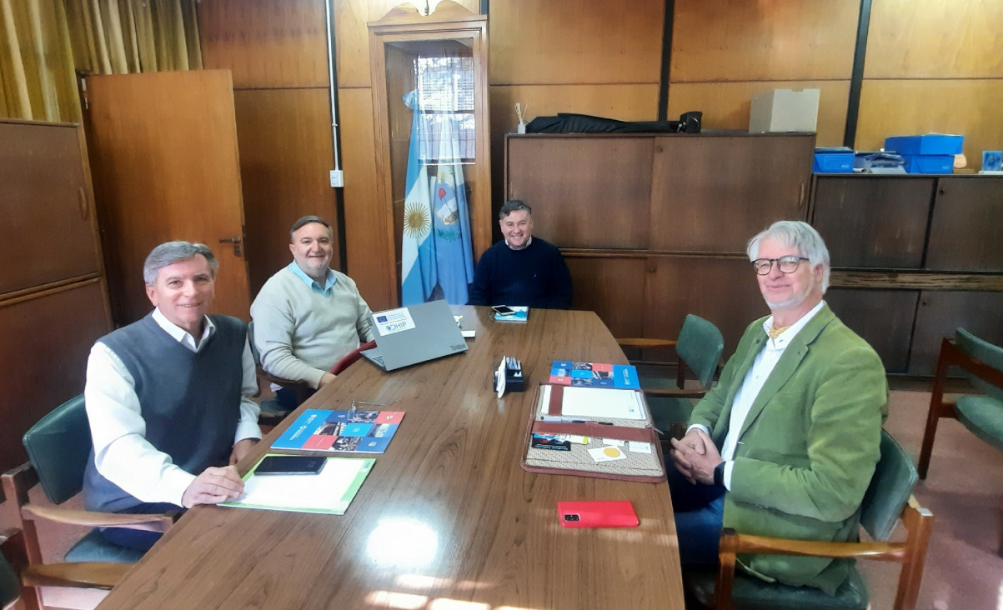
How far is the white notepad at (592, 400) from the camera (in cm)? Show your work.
Edges: (539, 403), (645, 409)
Actual size ~ 30.0 cm
Size in pixels = sqrt((645 - 539)**2 + (409 - 403)**2) = 106 px
Focal length ~ 600 px
Depth = focal length * actual size / size in pixels = 600 * 30.0 / 106 = 169.8 cm
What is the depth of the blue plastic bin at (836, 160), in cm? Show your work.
Edges: (813, 162), (853, 162)
Actual size ~ 23.5 cm
Size in pixels = 853 - 813 = 40 px
Depth = focal length * actual size / size in pixels = 600 * 23.5 / 40 = 352.5 cm
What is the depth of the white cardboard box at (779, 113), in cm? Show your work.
Edges: (750, 111), (818, 110)
Actual size ~ 38.4 cm
Size in pixels = sqrt((818 - 750)**2 + (111 - 110)**2) = 68 px
Depth = focal length * actual size / size in pixels = 600 * 38.4 / 68 = 338.8 cm
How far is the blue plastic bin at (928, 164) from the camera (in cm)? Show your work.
Edges: (904, 164), (953, 164)
Actual size ~ 28.5 cm
Size in pixels = 953 - 904 = 49 px
Depth = focal length * actual size / size in pixels = 600 * 28.5 / 49 = 349.0 cm
